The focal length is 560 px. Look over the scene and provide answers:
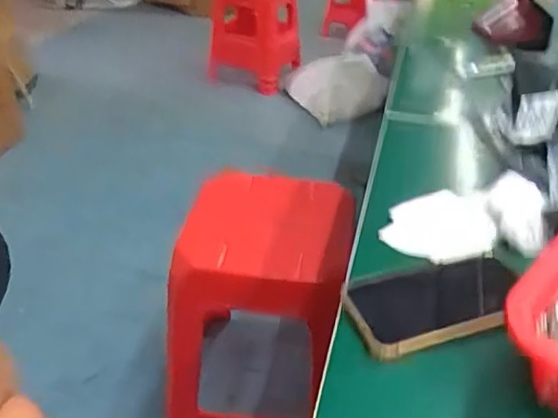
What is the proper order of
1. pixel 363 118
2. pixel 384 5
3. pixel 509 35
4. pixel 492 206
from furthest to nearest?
pixel 384 5, pixel 363 118, pixel 509 35, pixel 492 206

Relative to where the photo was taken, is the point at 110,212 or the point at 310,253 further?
the point at 110,212

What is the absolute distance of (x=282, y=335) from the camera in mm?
1210

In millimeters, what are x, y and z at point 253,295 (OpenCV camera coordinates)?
(-39, 133, 852)

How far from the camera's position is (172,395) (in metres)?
1.051

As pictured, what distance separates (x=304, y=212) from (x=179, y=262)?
0.878 ft

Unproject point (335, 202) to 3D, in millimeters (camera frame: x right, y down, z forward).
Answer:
(107, -13, 1048)

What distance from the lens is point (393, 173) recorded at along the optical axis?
2.523ft

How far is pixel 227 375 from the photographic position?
1.287 metres

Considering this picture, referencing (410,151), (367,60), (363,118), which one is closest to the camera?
(410,151)

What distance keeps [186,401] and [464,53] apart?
2.699 feet

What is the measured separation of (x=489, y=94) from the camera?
0.866 m

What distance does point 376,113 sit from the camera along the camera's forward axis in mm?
2192

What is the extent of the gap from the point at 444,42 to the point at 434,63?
80mm

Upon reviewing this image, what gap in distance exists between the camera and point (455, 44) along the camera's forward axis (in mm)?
962

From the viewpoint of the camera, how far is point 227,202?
1.106 m

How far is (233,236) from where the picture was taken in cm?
111.3

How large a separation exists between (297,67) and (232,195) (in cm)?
165.3

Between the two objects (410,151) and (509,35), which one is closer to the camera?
(410,151)

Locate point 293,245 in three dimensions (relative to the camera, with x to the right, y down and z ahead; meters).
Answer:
(0.030, 0.072, 1.098)

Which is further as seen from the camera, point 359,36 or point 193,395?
point 359,36

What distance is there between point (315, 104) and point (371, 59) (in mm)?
481

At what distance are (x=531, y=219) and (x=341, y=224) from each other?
561 mm
